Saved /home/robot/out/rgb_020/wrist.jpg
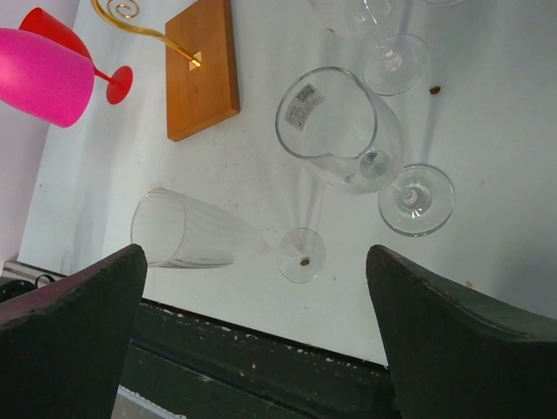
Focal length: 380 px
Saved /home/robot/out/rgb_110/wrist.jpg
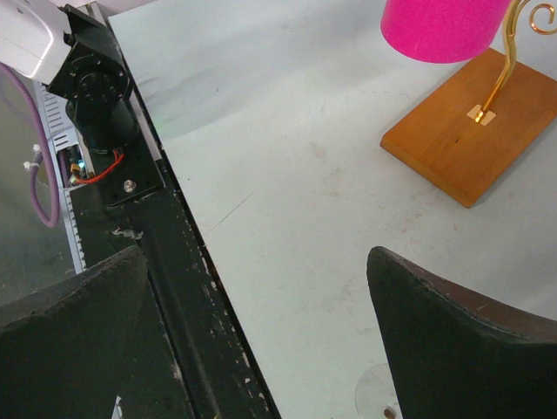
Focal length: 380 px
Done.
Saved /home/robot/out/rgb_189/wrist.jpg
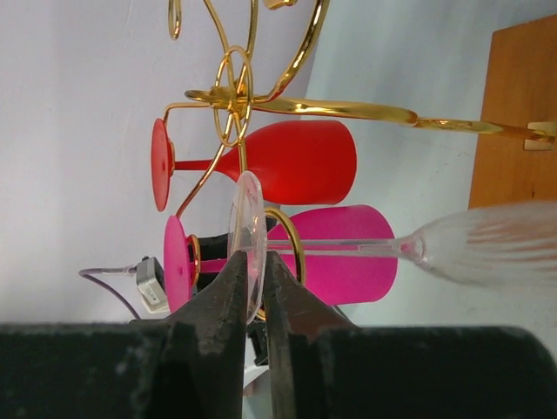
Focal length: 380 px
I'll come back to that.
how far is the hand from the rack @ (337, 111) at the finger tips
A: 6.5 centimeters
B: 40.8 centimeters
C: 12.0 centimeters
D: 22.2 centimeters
C
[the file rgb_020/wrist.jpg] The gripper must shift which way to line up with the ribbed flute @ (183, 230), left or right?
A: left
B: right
A
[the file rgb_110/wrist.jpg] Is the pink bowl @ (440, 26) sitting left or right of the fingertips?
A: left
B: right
B
